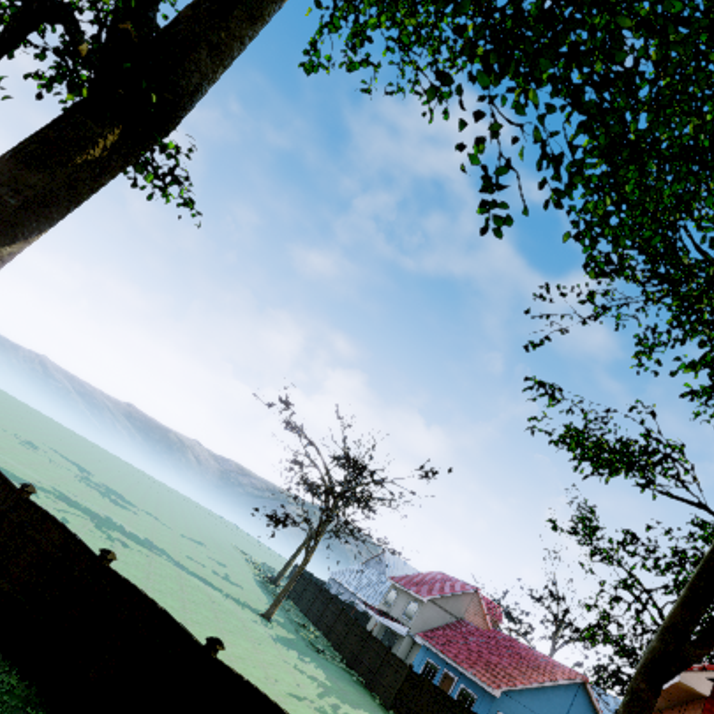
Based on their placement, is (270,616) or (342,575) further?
(342,575)

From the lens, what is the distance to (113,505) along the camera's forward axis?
4543 cm

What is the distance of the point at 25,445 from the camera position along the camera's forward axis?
159ft

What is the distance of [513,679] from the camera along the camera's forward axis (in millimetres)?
30895

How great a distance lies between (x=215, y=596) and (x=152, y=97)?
102 ft

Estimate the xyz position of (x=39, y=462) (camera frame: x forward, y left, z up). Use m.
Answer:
(43.52, 21.97, -7.66)

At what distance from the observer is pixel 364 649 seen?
35692mm

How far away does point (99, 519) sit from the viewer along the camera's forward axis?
34.0 m

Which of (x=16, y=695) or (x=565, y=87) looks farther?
(x=16, y=695)

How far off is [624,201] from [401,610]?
4853 centimetres

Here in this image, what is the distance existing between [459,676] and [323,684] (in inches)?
462

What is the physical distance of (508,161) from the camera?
11.6ft

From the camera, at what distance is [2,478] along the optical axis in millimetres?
14554

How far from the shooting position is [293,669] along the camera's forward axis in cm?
2592

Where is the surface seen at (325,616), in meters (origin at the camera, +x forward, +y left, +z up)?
(44.36, 2.09, -20.40)

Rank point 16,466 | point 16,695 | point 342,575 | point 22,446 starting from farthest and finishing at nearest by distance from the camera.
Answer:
point 342,575
point 22,446
point 16,466
point 16,695

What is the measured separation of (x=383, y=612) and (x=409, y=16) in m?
49.5

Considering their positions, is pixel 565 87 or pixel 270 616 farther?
pixel 270 616

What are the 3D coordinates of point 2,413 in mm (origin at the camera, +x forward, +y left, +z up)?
(61733, 34460, -5825)

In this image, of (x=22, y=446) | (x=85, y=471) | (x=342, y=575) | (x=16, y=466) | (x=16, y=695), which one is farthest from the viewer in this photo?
(x=342, y=575)

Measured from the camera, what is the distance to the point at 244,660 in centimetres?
2234

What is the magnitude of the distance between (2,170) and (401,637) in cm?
4988

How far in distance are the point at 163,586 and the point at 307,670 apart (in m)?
7.97
